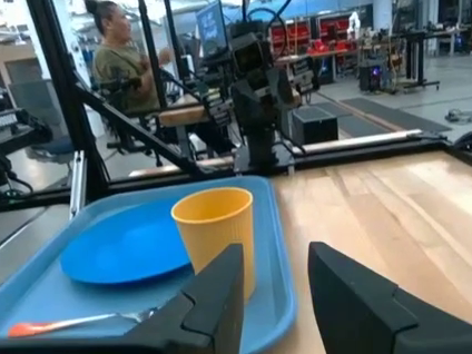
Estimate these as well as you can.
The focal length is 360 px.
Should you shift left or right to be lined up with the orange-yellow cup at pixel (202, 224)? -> Easy: left.
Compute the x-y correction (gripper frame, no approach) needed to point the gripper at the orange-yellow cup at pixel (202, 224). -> It's 5cm to the left and 8cm down.
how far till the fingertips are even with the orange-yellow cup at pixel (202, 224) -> 20cm.
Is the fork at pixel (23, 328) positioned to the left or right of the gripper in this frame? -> Left, I think.
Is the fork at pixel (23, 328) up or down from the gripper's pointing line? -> The gripper should go down.
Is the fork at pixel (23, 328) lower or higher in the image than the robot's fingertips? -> In the image, the fork at pixel (23, 328) appears lower than the robot's fingertips.
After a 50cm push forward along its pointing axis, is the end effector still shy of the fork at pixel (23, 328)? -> no
